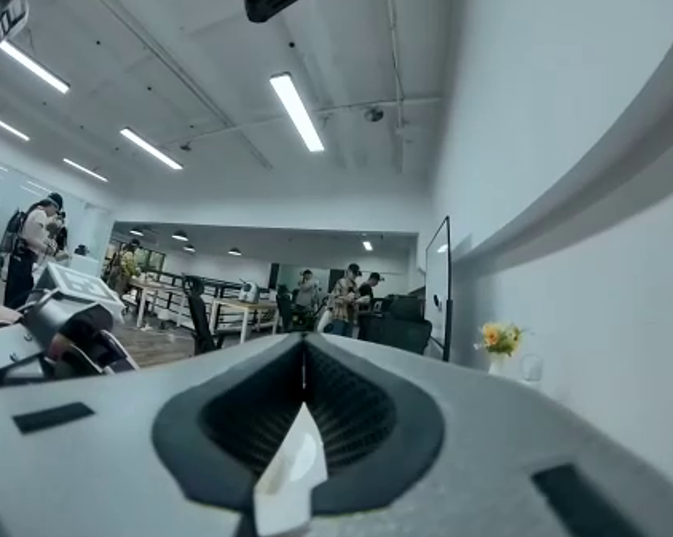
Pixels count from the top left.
Estimate, in the real 3D scene, the distance from the spot at pixel (453, 11) to the spot at pixel (166, 133). Answer: 14.6 feet
What's the camera depth reading for the spot at pixel (350, 158)? Answer: 11.0 feet
Looking at this photo, what's the depth of the spot at pixel (453, 11)? Answer: 3.4 feet
